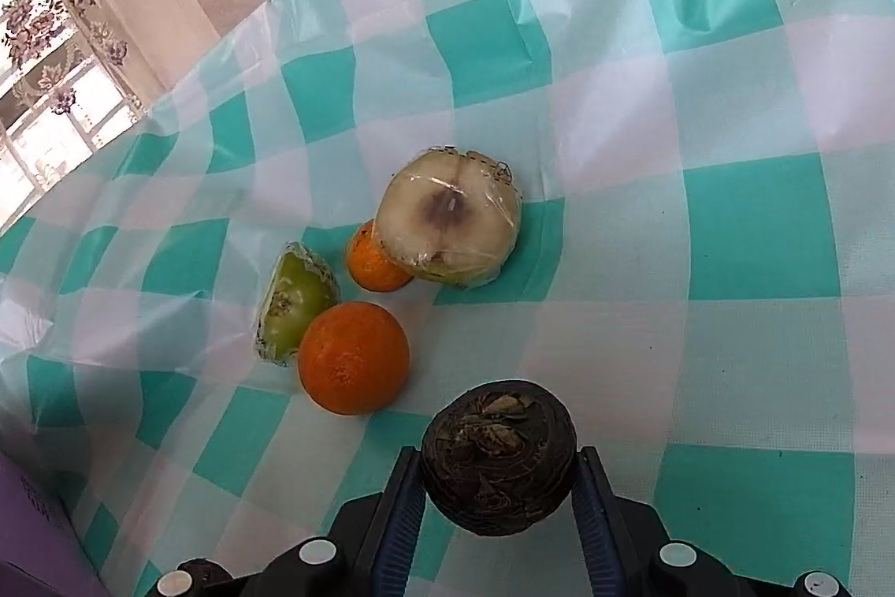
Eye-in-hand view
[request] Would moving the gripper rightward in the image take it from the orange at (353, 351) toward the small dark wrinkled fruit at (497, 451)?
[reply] yes
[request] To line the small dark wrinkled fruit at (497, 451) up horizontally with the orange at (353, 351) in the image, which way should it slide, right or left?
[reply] left
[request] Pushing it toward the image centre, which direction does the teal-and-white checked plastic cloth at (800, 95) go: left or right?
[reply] left
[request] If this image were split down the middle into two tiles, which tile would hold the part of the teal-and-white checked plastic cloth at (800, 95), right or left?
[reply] right
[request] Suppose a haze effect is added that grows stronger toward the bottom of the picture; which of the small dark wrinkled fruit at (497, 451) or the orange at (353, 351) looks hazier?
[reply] the small dark wrinkled fruit
